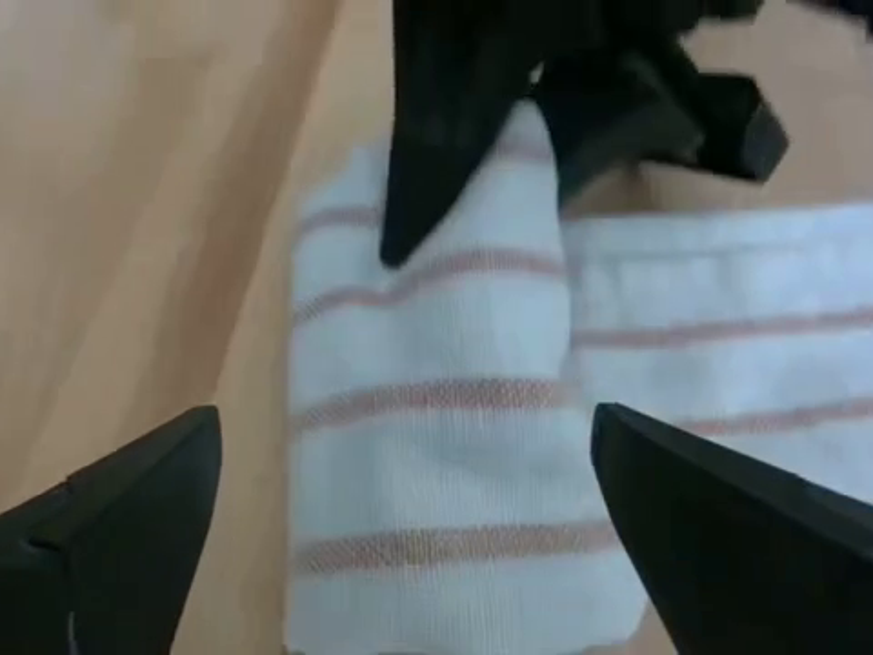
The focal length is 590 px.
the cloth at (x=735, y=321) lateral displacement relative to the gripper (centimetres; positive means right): +12
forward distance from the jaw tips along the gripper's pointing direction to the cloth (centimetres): 9
